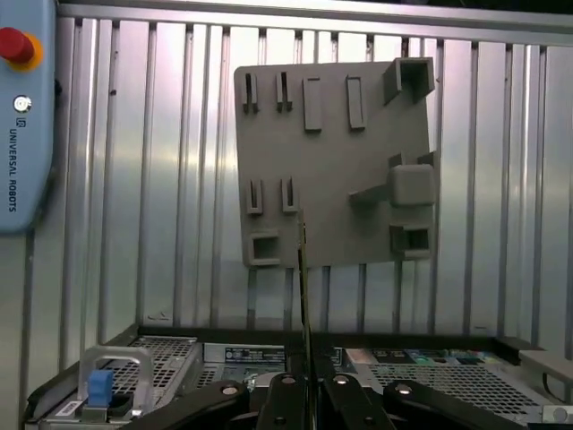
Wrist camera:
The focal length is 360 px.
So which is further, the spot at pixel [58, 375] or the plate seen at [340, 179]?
The plate seen at [340, 179]
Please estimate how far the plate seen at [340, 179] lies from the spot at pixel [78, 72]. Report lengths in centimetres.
Approximately 30.8 centimetres
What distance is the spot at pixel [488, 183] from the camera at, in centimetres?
Approximately 39.3 centimetres
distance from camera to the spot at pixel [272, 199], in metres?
Approximately 0.376 metres
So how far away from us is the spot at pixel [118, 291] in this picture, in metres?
Approximately 0.378 metres
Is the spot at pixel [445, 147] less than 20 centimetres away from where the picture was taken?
No
